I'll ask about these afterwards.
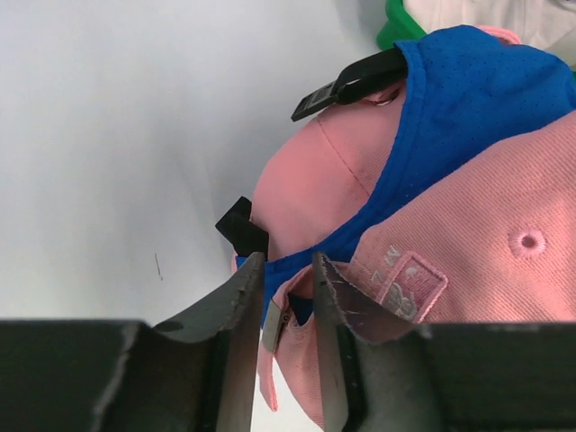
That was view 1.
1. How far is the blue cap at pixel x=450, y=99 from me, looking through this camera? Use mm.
about 134 millimeters
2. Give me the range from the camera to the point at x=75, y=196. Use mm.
about 299 millimeters
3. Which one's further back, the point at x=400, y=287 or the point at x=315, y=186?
the point at x=315, y=186
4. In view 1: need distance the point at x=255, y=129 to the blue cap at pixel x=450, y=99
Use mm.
about 233 millimeters
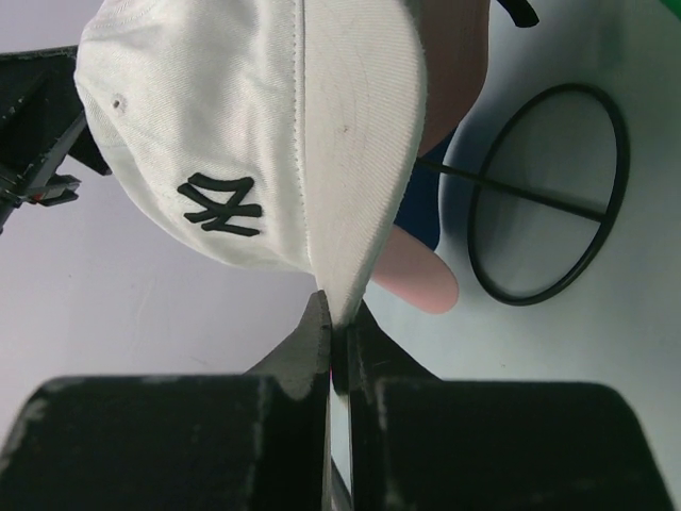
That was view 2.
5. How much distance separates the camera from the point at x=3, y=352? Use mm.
about 658 millimeters
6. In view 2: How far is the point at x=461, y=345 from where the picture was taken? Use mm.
about 319 millimeters
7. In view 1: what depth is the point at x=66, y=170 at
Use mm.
about 299 millimeters
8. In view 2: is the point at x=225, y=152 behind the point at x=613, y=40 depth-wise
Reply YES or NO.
NO
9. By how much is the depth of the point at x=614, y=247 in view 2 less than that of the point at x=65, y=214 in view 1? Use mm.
96 millimeters
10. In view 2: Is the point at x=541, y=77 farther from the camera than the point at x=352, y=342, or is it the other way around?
the point at x=541, y=77
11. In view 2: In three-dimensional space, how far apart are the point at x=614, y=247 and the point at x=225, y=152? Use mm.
about 188 millimeters
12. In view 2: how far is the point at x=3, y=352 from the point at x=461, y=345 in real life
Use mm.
about 725 millimeters
